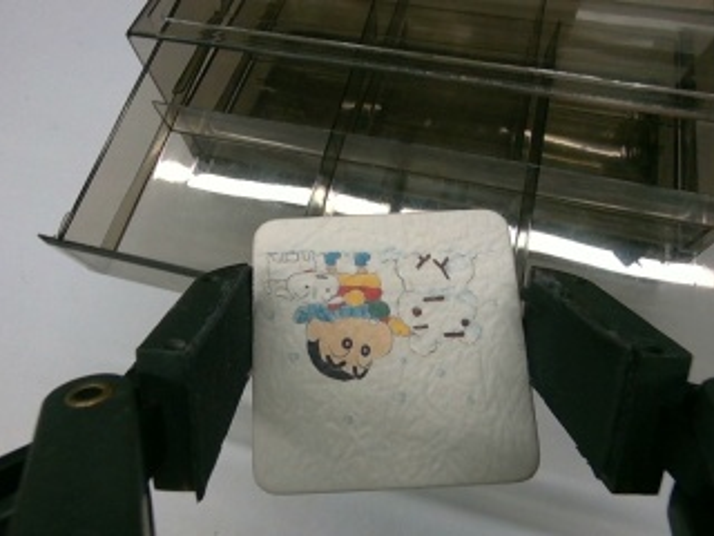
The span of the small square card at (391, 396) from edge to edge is 5 cm.
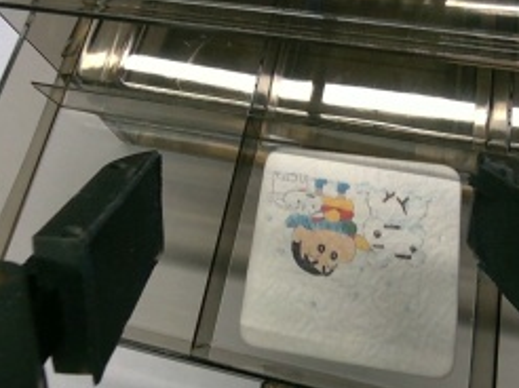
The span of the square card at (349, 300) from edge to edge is 6 cm.
